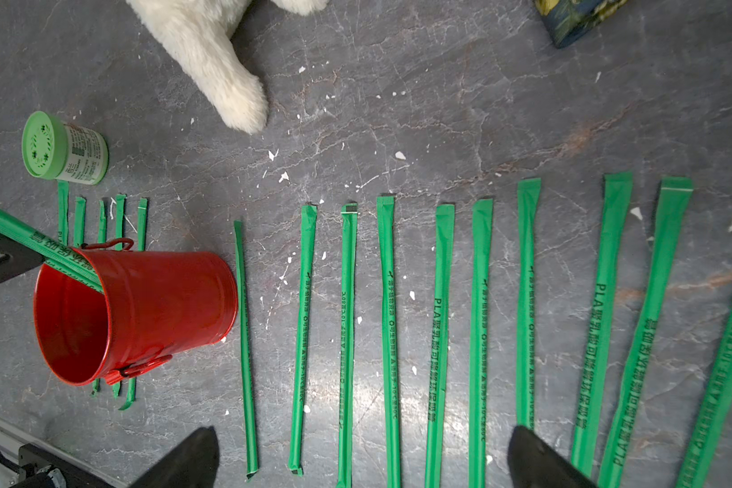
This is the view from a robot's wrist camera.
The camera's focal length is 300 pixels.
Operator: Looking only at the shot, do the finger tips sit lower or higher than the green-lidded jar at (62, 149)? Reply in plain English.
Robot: The finger tips are lower in the shot.
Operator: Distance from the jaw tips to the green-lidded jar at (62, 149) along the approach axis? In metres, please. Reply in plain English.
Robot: Looking down the gripper's axis, the fingertips are behind the green-lidded jar at (62, 149) by 0.282m.
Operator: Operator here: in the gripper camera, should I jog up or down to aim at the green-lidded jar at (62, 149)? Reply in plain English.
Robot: For the jaws to point directly at the green-lidded jar at (62, 149), the camera frame direction is up.
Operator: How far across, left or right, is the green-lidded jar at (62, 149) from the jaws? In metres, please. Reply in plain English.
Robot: The TCP must translate sideways to align with the green-lidded jar at (62, 149), by 0.334m to the left.
